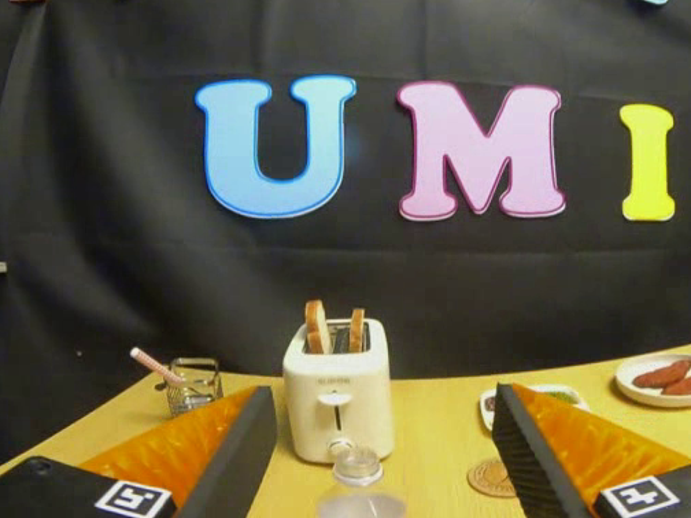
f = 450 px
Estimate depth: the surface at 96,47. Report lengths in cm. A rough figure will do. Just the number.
77
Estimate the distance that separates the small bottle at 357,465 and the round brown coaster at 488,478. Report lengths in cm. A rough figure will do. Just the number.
25
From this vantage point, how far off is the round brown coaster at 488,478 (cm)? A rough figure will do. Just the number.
42
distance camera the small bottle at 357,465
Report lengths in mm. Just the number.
256
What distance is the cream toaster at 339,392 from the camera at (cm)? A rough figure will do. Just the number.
47
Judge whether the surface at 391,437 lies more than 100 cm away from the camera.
no
